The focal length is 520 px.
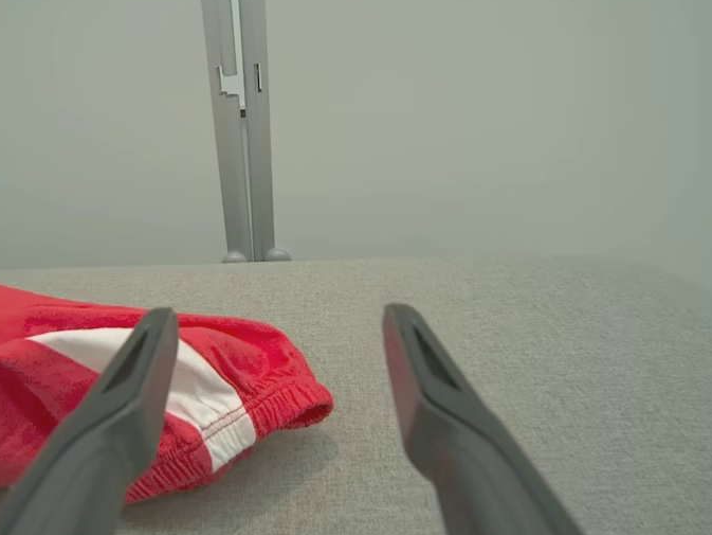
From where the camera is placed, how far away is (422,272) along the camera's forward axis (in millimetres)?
462

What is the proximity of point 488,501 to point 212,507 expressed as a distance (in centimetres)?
19.5

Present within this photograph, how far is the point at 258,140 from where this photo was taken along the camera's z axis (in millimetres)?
702

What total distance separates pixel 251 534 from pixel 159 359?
161mm

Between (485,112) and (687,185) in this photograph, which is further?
(687,185)

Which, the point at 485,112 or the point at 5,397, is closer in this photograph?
the point at 5,397

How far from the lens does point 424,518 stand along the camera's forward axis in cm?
23.7

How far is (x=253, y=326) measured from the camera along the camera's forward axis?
26.2 cm

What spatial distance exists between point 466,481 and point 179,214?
0.709 meters

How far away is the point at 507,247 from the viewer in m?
0.820

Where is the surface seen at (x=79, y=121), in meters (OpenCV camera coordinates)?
(-0.366, -0.197, 0.646)

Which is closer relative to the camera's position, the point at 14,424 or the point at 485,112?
the point at 14,424

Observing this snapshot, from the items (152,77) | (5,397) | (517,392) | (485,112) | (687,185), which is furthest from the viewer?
(687,185)

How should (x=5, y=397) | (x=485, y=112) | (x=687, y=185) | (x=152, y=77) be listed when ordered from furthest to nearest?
(x=687, y=185) > (x=485, y=112) > (x=152, y=77) > (x=5, y=397)

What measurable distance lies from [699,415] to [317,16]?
1.842 ft

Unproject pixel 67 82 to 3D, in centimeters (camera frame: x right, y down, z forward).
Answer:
(-37.1, -24.2, 62.3)

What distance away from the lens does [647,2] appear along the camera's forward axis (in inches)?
27.14

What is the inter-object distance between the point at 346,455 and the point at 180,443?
0.097 metres

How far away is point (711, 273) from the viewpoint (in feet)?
2.883

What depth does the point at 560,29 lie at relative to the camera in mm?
689

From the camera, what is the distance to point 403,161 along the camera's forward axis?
0.742 m

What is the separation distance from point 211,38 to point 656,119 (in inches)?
23.13

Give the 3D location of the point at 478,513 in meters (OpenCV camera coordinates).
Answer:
(0.015, 0.031, 0.069)
